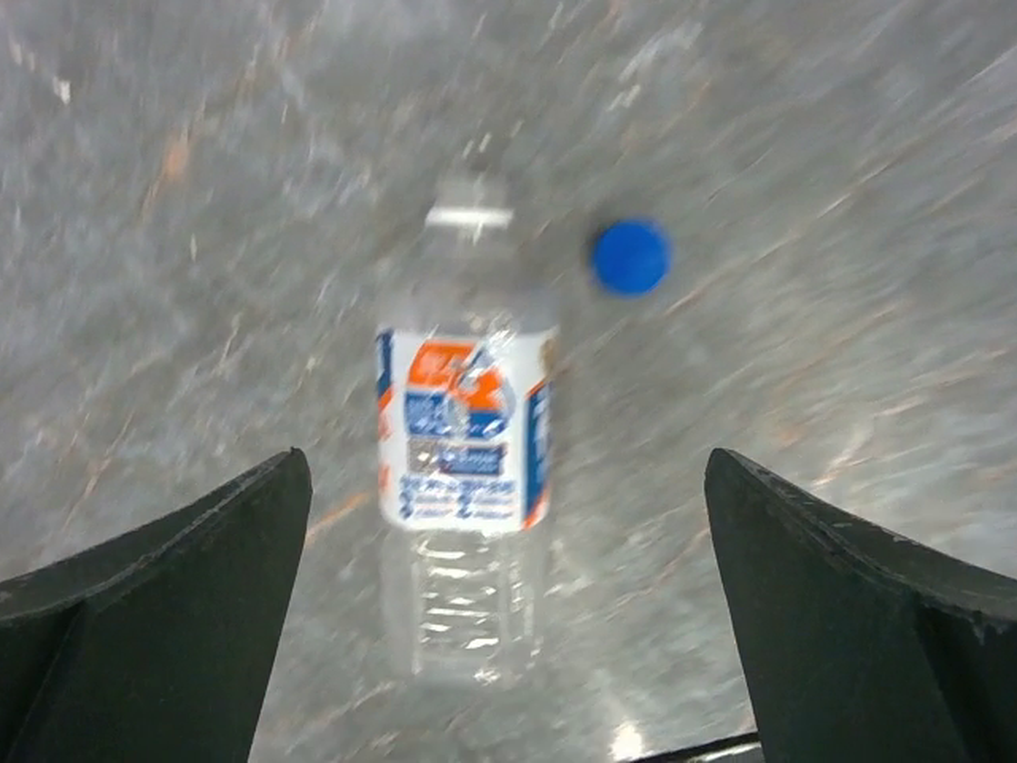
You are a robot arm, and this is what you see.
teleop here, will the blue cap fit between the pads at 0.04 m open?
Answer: Yes.
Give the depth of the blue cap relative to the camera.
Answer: About 0.269 m.
